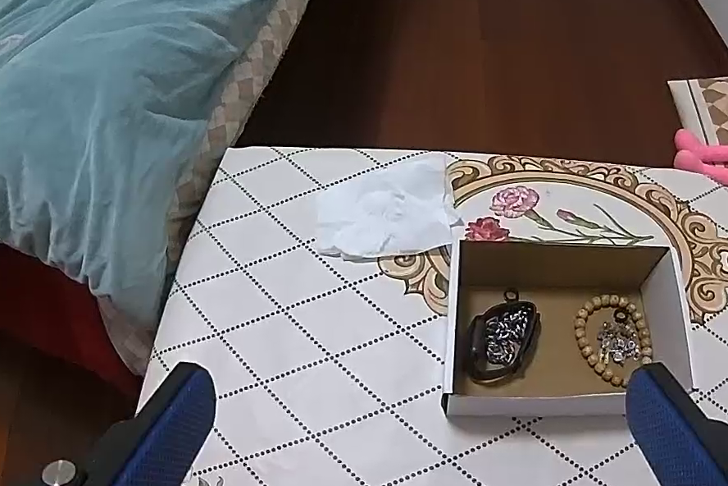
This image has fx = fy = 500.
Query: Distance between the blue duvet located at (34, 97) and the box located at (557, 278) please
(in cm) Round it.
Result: Around 51 cm
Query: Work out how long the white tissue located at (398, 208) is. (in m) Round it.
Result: Around 0.13 m
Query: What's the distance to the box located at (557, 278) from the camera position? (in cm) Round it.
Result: Around 41 cm
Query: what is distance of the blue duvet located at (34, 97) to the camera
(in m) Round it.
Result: Around 0.37 m
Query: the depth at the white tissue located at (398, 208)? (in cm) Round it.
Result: Around 47 cm
